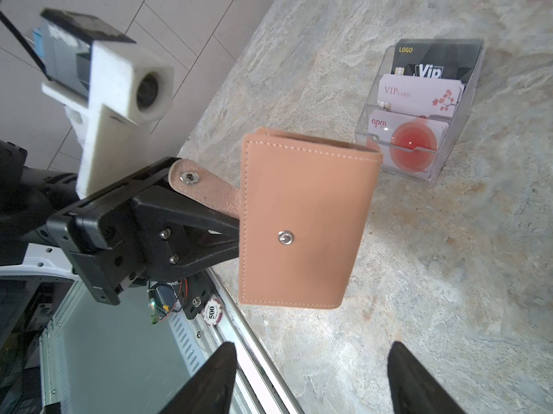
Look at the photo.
[request] the card holder vs the pale pink card, which is further away
[reply] the pale pink card
[request] In three-dimensional space, how far apart are the metal stud at (284, 237) and the pale pink card at (419, 95)? Roughly is fine.
[reply] around 23 cm
[request] Is it the metal stud or the marbled table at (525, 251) that's farther from the camera?
[reply] the marbled table
